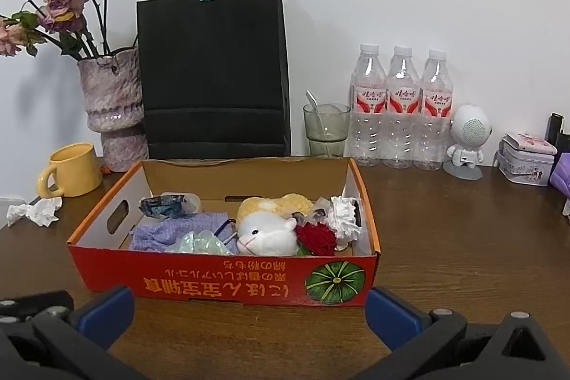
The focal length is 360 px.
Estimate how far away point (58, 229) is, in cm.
52.3
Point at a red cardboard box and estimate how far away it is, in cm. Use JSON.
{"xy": [251, 279], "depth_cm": 34.2}
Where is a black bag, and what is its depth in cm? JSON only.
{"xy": [214, 58], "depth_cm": 54.4}
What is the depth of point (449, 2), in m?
0.494
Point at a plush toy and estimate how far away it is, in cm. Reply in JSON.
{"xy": [264, 231], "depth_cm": 36.7}
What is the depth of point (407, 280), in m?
0.377
